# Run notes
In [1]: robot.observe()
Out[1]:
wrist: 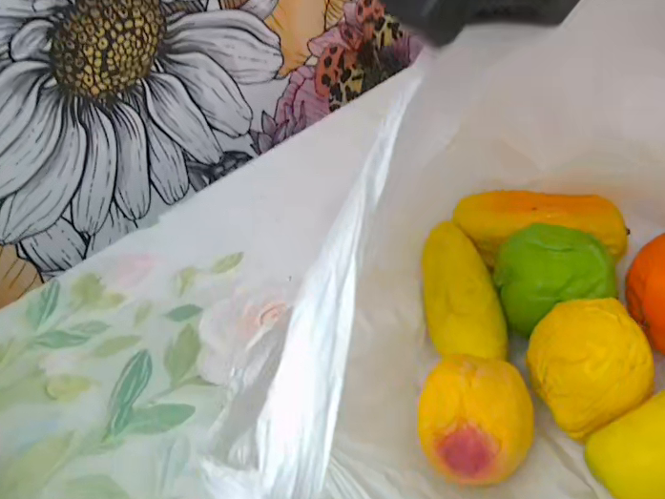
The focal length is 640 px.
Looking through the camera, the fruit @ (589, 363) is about 34.0 centimetres away.
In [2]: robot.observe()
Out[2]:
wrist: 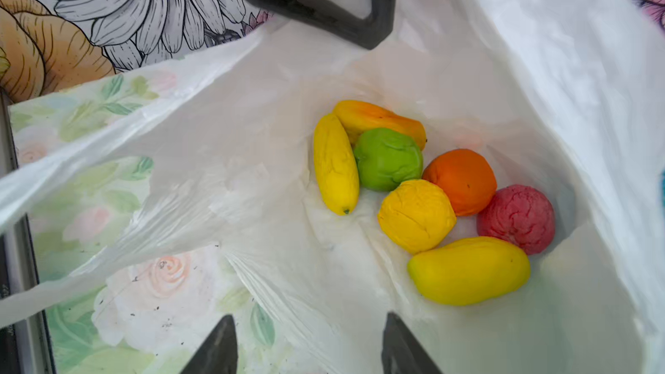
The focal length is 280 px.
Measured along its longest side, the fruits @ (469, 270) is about 11.0 centimetres.
